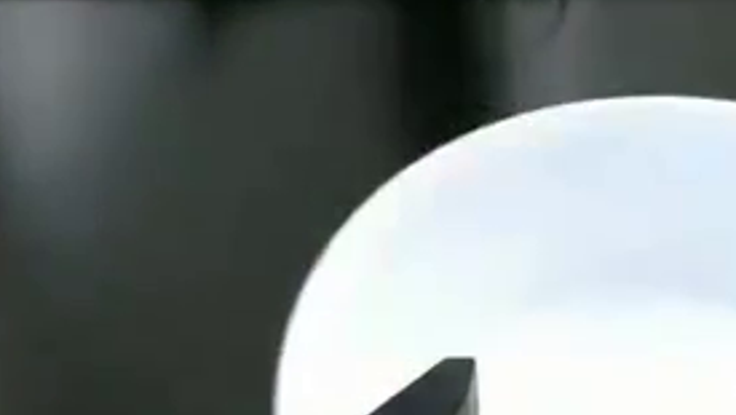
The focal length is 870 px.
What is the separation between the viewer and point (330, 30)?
0.531 m

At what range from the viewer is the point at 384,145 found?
0.433 metres

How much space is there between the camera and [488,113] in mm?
444

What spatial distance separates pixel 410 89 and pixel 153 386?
0.704ft

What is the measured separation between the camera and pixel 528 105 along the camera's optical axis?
0.447 meters

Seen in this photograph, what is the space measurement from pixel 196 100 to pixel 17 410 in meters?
0.205

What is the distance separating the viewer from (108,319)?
360 millimetres

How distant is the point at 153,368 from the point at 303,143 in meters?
0.147

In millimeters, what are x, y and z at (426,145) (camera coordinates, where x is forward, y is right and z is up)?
(429, 30, 30)

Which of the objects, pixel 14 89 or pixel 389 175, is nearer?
pixel 389 175

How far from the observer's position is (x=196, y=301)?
362mm

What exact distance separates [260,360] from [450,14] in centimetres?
27.9

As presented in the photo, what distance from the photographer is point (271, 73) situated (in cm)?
49.8

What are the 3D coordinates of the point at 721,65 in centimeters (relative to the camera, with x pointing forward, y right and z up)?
(45.7, 19.5, 7.9)

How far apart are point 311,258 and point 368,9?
0.228m

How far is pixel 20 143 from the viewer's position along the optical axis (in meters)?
0.470

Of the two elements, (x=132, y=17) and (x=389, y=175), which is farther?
(x=132, y=17)

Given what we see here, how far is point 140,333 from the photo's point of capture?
353mm

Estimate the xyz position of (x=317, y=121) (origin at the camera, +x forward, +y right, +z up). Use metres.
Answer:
(0.456, -0.023, 0.043)

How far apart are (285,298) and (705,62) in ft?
0.884
